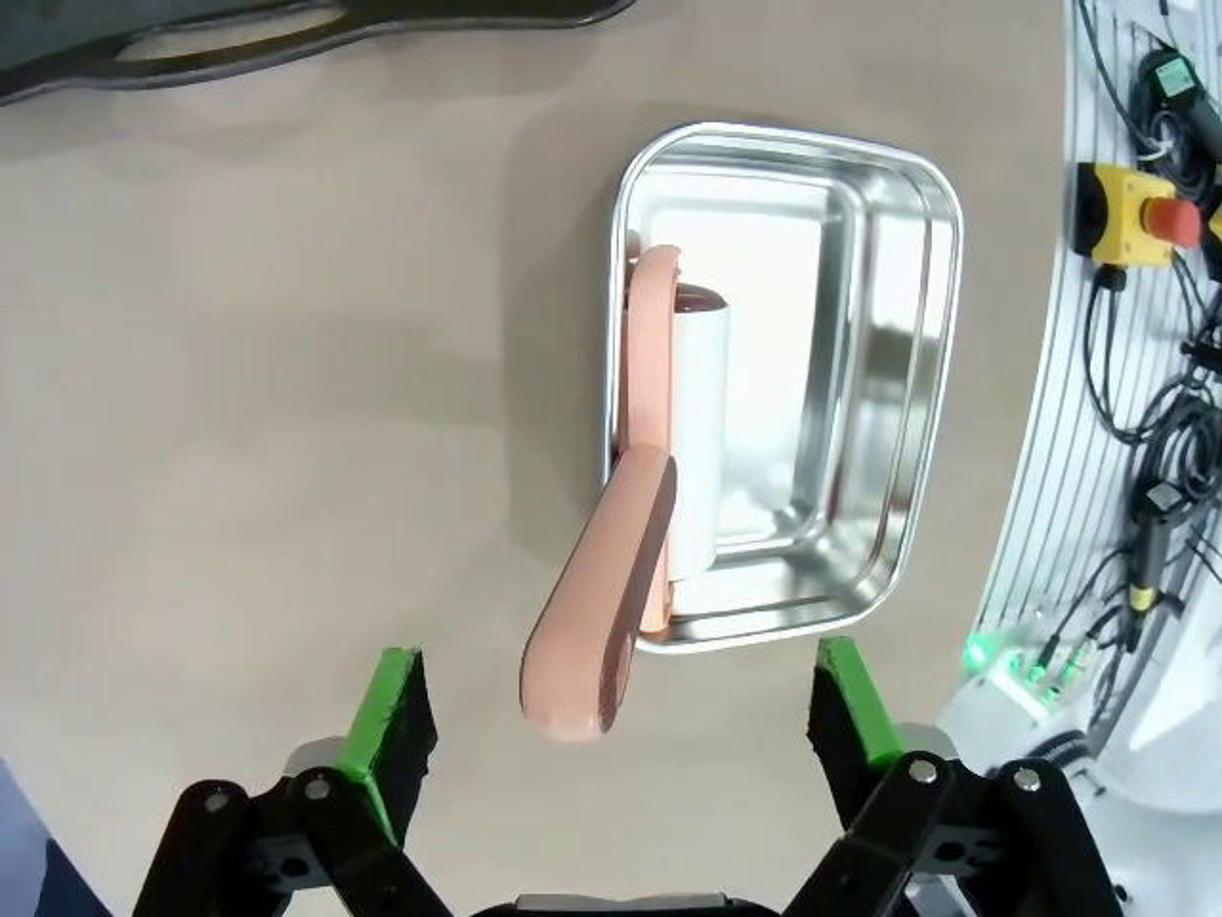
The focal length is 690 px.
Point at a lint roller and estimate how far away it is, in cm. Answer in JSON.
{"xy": [701, 316], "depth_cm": 21.6}
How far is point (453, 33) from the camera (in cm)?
20.4
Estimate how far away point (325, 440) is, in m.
0.251
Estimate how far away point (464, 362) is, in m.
0.252
